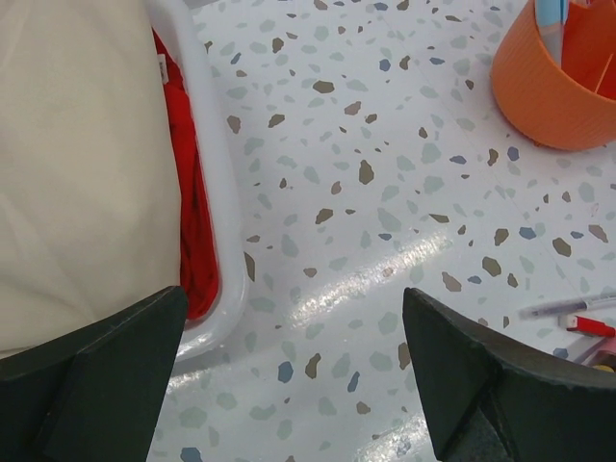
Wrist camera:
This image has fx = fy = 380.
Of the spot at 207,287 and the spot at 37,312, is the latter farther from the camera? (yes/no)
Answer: No
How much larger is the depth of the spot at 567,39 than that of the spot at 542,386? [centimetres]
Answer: 25.3 cm
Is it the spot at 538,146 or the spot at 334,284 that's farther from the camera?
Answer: The spot at 538,146
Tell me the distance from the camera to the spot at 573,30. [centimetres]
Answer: 30.7 cm
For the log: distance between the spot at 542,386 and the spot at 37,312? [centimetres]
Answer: 20.5 cm
